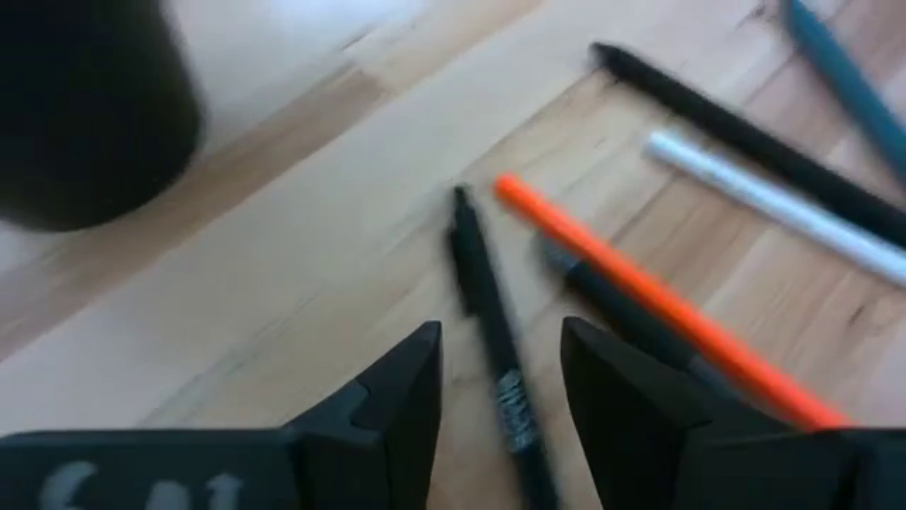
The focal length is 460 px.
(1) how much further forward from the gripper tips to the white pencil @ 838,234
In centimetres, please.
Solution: Roughly 4 centimetres ahead of the tips.
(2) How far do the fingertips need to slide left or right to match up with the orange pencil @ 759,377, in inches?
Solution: I'd say 3 inches right.
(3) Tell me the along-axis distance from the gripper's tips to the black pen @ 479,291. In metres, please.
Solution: The black pen @ 479,291 is 0.03 metres ahead.
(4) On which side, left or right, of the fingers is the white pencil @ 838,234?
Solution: From what I can see, right.
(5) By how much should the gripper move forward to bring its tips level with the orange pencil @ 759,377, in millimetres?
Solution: Around 9 millimetres forward.
